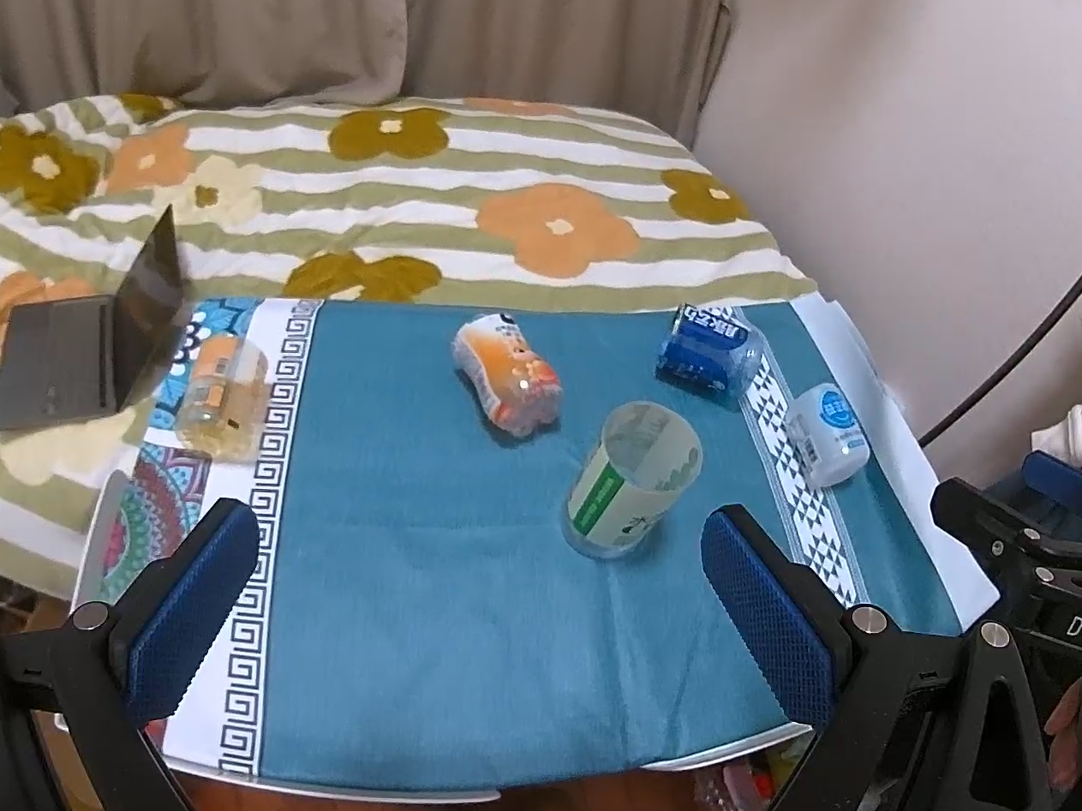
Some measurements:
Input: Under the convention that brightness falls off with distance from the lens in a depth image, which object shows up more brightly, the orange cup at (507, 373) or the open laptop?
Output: The orange cup.
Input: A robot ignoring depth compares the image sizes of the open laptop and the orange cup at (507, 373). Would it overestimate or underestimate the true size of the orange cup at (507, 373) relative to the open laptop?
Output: Overestimate.
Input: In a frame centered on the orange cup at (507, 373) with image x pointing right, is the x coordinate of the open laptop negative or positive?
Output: Negative.
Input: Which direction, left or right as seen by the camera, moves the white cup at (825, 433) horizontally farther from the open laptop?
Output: Right.
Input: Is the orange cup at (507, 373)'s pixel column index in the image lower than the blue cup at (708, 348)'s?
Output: Yes.
